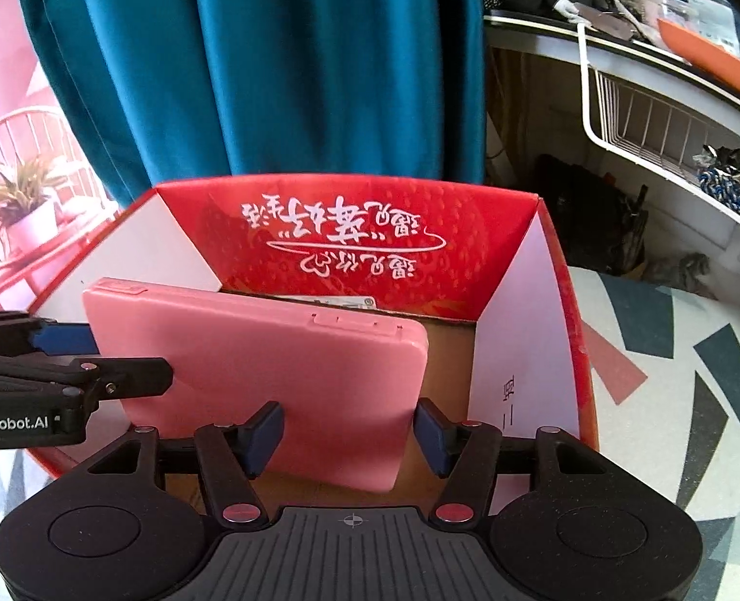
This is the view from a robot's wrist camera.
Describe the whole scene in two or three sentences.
Black gripper parts hold a flat pink object over an open cardboard box with red and pale inner sides and white lettering. The box rests on a surface with a geometric pattern. Behind it are a teal curtain, a potted plant on the left and a cluttered counter with a white wire rack on the right.

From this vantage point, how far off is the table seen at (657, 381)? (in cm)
24

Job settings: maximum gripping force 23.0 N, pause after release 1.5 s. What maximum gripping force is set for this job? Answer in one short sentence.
The maximum gripping force is 23.0 N.

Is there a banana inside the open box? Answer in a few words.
No, there is no banana.

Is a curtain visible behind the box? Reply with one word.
Yes

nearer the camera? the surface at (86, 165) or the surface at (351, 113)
surface at (351, 113)

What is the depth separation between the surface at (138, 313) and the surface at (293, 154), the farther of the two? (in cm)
25

